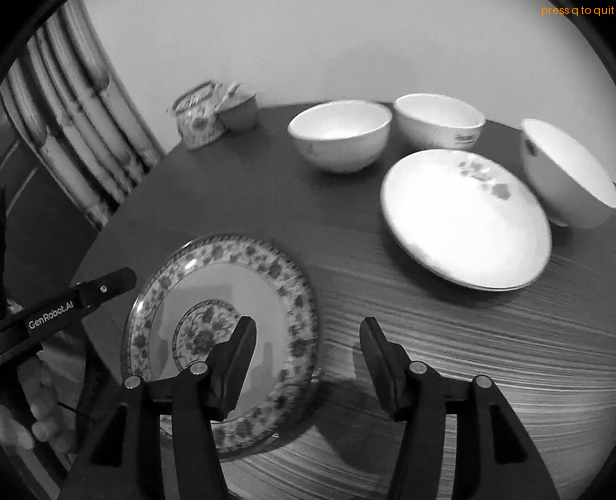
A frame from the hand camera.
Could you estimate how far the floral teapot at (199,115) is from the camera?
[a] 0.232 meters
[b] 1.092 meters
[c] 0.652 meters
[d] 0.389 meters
d
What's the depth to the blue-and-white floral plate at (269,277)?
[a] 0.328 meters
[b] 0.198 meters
b
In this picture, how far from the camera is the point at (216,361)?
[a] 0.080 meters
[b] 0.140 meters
a
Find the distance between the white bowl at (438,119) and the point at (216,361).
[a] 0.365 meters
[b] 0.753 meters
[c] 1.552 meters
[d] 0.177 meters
a
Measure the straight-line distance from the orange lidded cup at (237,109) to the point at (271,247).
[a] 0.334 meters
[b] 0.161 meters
a
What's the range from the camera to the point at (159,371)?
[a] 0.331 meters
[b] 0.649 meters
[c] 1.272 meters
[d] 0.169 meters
d
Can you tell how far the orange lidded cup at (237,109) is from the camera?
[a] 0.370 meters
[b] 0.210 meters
a
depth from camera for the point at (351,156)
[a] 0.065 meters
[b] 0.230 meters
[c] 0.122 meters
b
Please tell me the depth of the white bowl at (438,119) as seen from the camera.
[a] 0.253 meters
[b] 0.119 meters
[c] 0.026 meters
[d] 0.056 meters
a
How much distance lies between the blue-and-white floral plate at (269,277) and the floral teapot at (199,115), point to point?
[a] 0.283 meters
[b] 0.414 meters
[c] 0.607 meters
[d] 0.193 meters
b
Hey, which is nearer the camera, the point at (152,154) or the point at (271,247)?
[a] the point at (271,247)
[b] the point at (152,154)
a
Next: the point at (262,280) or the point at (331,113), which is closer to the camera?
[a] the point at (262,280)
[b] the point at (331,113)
a
